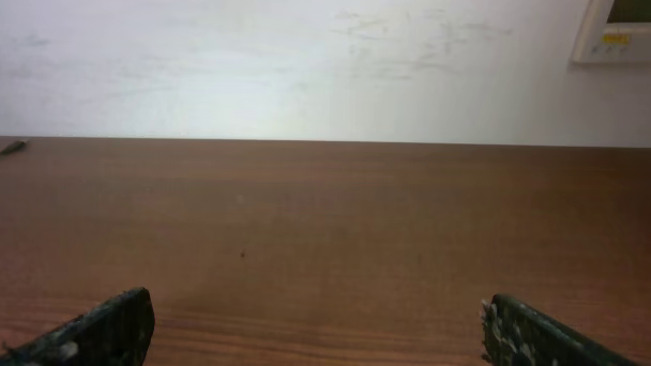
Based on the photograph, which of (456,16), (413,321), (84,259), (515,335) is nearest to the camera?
(515,335)

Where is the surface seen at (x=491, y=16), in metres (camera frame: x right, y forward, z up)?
(0.248, 0.515, 0.248)

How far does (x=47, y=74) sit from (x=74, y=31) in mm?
105

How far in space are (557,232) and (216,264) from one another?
381mm

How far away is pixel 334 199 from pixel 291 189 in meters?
0.07

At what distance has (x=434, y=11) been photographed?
20.37 inches

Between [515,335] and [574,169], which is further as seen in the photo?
[574,169]

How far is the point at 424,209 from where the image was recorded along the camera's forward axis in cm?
44.2

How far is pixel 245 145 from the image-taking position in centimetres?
62.3

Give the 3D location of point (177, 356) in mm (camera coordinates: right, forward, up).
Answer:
(-115, 268, -135)

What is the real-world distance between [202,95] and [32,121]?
35.3 centimetres

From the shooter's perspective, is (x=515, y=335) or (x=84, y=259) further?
(x=84, y=259)

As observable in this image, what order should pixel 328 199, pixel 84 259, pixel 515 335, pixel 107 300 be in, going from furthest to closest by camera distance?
pixel 328 199 → pixel 84 259 → pixel 107 300 → pixel 515 335

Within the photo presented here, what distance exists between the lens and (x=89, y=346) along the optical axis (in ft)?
0.23

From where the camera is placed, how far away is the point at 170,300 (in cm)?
31.7

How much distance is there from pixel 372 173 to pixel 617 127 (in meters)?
0.43

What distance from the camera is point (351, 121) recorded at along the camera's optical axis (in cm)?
61.2

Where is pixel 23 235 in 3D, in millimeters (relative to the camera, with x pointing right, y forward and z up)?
(-355, 401, -62)

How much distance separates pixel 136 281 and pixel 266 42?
0.40 meters

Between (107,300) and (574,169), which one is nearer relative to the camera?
(107,300)

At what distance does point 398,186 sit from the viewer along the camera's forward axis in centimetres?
49.0

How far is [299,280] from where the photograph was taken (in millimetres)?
336

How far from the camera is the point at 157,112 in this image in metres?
0.63
